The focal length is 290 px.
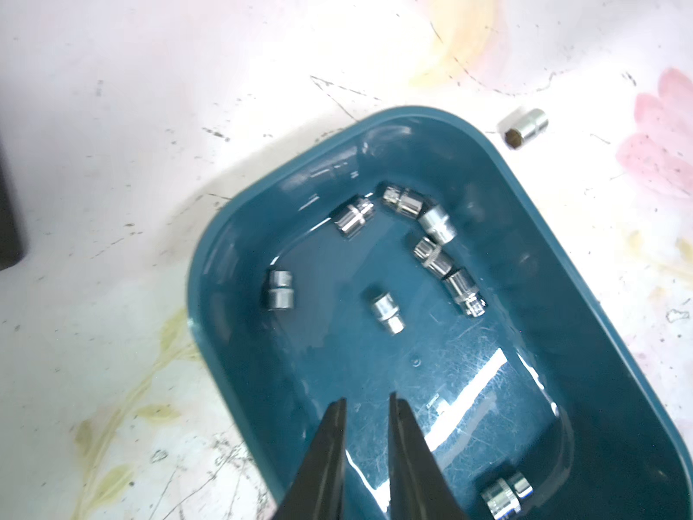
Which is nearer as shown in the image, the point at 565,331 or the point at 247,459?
the point at 565,331

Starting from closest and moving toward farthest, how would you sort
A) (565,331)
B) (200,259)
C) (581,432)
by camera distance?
(200,259) < (565,331) < (581,432)

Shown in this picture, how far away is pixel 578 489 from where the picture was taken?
0.172 metres

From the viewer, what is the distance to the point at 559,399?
187 mm

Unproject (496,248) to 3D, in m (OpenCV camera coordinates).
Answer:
(0.094, -0.007, 0.176)

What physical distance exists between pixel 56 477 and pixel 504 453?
274 mm

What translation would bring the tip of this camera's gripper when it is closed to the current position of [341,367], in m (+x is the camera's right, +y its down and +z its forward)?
(-0.010, 0.016, 0.094)

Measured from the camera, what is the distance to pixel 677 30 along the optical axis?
0.221 metres

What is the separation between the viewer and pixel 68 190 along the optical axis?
0.207 meters

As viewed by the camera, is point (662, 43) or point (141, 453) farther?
point (662, 43)

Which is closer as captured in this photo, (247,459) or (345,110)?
(247,459)

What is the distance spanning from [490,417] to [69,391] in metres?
0.265

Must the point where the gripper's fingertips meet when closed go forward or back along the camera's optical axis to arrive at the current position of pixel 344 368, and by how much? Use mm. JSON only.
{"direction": "forward", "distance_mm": 94}

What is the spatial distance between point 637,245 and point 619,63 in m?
0.141

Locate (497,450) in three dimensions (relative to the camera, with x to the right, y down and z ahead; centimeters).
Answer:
(9.9, 11.6, 18.6)

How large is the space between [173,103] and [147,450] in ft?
0.699

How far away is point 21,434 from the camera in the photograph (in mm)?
191

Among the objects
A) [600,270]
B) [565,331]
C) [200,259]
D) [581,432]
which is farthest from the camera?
[600,270]

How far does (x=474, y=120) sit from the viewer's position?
213 millimetres

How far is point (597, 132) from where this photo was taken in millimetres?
212

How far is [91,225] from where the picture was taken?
0.670 feet

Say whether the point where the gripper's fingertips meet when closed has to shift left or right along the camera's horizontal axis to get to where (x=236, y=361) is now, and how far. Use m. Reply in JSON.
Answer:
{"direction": "left", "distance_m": 0.058}

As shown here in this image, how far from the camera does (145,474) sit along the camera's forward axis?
7.43 inches

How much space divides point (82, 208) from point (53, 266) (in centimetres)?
3.9

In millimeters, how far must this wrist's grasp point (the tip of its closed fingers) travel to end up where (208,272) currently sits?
92

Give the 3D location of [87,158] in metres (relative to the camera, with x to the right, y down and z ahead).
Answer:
(-0.173, -0.065, 0.209)
